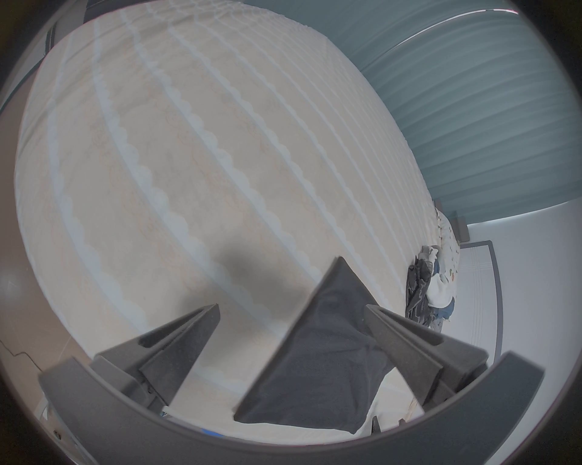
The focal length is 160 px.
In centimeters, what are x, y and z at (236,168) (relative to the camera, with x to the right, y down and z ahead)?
(-5.7, -6.8, 15.4)

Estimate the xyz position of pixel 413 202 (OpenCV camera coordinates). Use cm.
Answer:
(49.2, -12.3, 52.6)

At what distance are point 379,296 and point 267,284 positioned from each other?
0.241 metres

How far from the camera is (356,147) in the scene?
31.1 centimetres

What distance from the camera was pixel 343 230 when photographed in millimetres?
234

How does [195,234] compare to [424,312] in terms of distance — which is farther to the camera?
[424,312]

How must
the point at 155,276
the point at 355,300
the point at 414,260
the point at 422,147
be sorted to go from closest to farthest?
the point at 155,276 → the point at 355,300 → the point at 414,260 → the point at 422,147

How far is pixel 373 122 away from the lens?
1.478ft

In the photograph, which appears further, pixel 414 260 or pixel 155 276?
pixel 414 260

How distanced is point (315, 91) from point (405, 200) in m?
0.438

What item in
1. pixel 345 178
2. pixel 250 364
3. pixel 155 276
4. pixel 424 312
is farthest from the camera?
pixel 424 312

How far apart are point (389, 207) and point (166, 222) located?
17.15 inches

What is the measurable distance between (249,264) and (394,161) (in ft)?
1.982

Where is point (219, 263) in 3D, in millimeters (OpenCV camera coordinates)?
(-63, 27, 131)

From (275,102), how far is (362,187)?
0.221 metres

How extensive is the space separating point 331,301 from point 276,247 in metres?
0.095

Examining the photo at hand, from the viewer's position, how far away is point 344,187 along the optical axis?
254mm

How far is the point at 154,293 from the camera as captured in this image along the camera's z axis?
95 mm

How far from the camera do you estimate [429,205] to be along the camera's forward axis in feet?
2.561

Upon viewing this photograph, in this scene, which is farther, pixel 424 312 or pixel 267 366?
pixel 424 312

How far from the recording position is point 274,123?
0.630 feet

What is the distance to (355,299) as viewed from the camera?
206 mm

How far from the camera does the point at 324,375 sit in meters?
0.156
